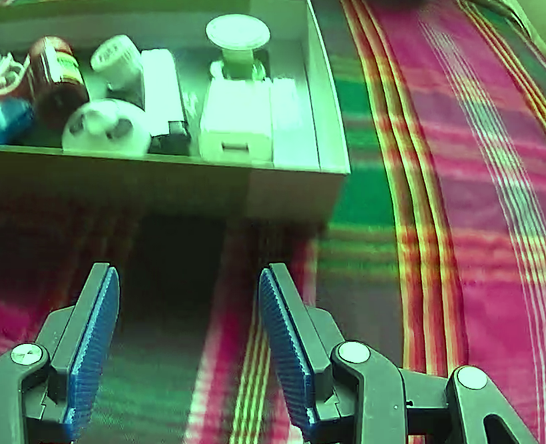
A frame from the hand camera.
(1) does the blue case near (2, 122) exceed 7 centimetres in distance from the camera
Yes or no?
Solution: Yes.
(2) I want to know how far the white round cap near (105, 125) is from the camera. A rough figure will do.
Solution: By my estimate, the white round cap near (105, 125) is 17 centimetres from the camera.
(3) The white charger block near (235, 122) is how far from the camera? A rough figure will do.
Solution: By my estimate, the white charger block near (235, 122) is 18 centimetres from the camera.
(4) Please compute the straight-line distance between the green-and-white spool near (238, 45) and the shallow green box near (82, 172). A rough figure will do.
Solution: Between the green-and-white spool near (238, 45) and the shallow green box near (82, 172), the distance is 11 centimetres.
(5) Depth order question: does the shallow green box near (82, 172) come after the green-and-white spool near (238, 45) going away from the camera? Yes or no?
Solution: No.
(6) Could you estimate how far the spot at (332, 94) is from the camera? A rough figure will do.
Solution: The spot at (332, 94) appears at a camera distance of 18 centimetres.
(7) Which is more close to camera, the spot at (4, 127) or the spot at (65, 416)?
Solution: Weighing the spot at (4, 127) against the spot at (65, 416) for camera distance, the nearer is the spot at (65, 416).
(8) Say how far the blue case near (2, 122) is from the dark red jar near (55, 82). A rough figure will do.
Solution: The dark red jar near (55, 82) lies at a distance from the blue case near (2, 122) of about 4 centimetres.
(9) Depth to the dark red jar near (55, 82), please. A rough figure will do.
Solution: By my estimate, the dark red jar near (55, 82) is 17 centimetres from the camera.
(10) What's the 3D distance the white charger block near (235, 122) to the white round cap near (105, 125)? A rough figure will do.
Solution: The estimated distance from the white round cap near (105, 125) to the white charger block near (235, 122) is 6 centimetres.
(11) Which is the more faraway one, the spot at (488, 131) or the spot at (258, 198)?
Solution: Between the spot at (258, 198) and the spot at (488, 131), the one that lies farther from the camera is the spot at (488, 131).
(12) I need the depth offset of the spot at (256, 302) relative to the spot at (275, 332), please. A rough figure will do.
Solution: The depth of the spot at (256, 302) exceeds that of the spot at (275, 332) by 5 centimetres.
